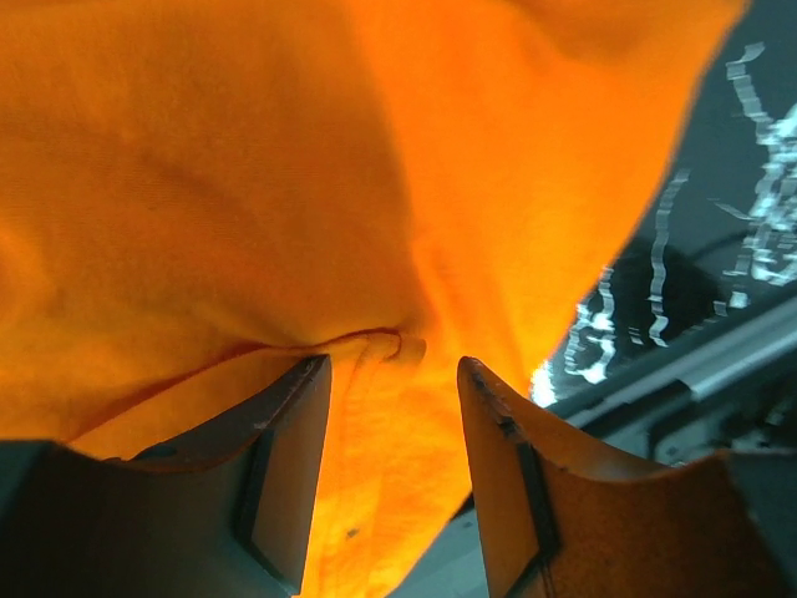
The cloth hem at pixel (374, 343): nearer than 26 millimeters to the end effector's fingertips? True or false?
=> True
